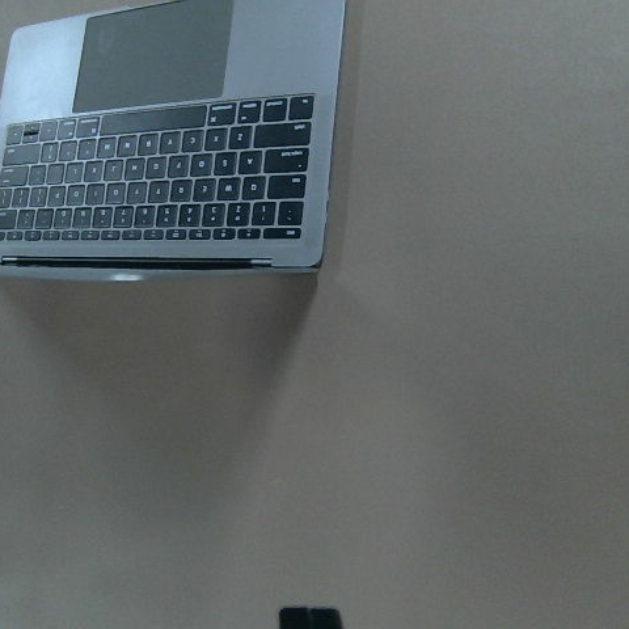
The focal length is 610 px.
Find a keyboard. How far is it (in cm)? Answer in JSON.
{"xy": [212, 171], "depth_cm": 43.0}
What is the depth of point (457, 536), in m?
0.338
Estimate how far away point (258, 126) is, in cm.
42.0
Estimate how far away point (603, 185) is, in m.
0.338
